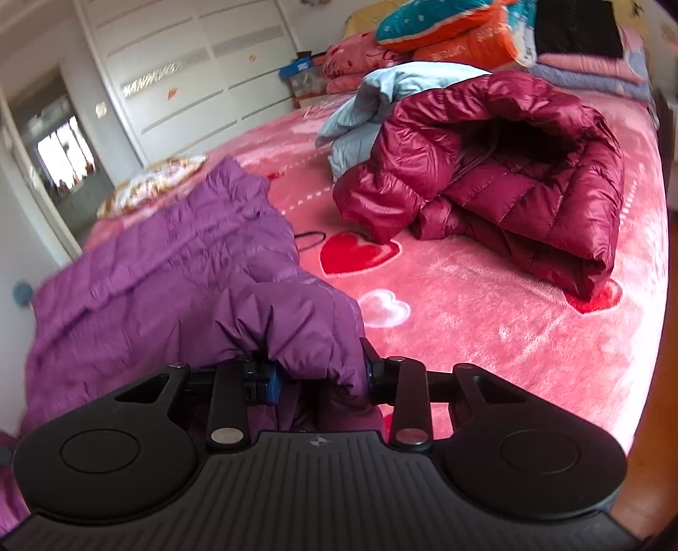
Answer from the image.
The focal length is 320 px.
1. How far away from the viewer does the white wardrobe at <190, 76> sit?
1.833 metres.
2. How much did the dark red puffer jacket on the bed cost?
The photo doesn't show what the dark red jacket cost, so I can't tell.
3. Relative to the camera, is pixel <233, 86> farther off than pixel <402, 424>? True or false?
True.
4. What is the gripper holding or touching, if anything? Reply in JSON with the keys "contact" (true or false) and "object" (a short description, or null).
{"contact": true, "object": "purple quilted puffer garment"}
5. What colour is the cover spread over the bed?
The cover spread over the bed is pink, with some red and white hearts on it.
6. What is the direct line distance between pixel <465, 439> and the white wardrobe at <190, 76>?
2.627 metres.
